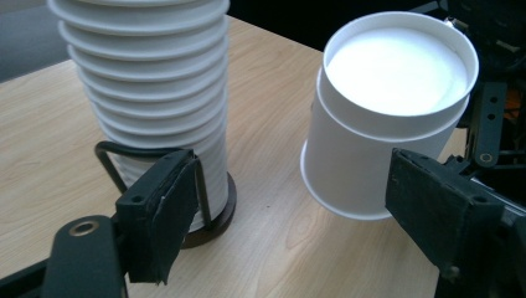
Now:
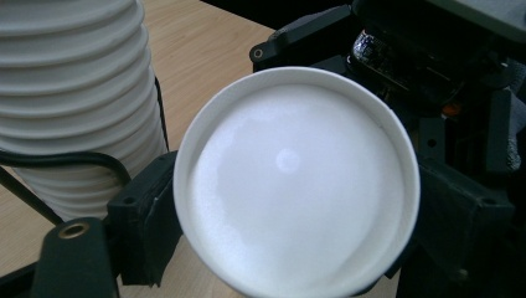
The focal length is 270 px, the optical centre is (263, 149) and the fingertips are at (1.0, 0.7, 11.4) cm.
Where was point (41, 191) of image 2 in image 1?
[132, 179]
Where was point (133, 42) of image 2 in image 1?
[220, 46]
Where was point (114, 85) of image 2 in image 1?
[206, 77]
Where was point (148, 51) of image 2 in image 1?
[225, 56]
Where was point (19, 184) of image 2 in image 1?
[115, 170]
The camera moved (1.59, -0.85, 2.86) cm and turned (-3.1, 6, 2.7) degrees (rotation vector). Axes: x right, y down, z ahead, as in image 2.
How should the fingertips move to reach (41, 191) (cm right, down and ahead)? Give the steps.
In image 1: (132, 179)
Lens distortion: small
With the camera's turn undone = (132, 179) rotated by (3.1, -6, -2.7) degrees = (97, 173)
Disparity in x = 97 − 41 = 56 px
Pixels from centre = 97 − 263 = -166 px
Depth = (focal length × move right − pixels from centre × move ahead) / disparity = (270 × 1.59 − (-166) × 2.86) / 56 = (429.3 − (-474.76)) / 56 = 904.06 / 56 = 16.1 cm
Right of the camera ≈ -13.4 cm
Down from the camera ≈ 2.6 cm
From the fingertips = (right, down, depth) − fingertips = (-13.4, 2.6, 16.1) − (1.0, 0.7, 11.4) = (-14.4, 1.9, 4.7) cm
Is that point where the fingertips would close? no
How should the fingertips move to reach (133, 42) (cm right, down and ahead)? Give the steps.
In image 1: (220, 46)
Lens distortion: small
With the camera's turn undone = (220, 46) rotated by (3.1, -6, -2.7) degrees = (184, 29)
Disparity in x = 184 − 133 = 51 px
Pixels from centre = 184 − 263 = -79 px
Depth = (focal length × move right − pixels from centre × move ahead) / disparity = (270 × 1.59 − (-79) × 2.86) / 51 = (429.3 − (-225.94)) / 51 = 655.24 / 51 = 12.8 cm
Right of the camera = (x − centre x) × depth / focal length = (133 − 263) × 12.8 / 270 = -6.2 cm
Down from the camera = (y − centre y) × depth / focal length = (42 − 149) × 12.8 / 270 = -5.1 cm
From the fingertips = (right, down, depth) − fingertips = (-6.2, -5.1, 12.8) − (1.0, 0.7, 11.4) = (-7.2, -5.8, 1.4) cm
Is that point where the fingertips would close? no
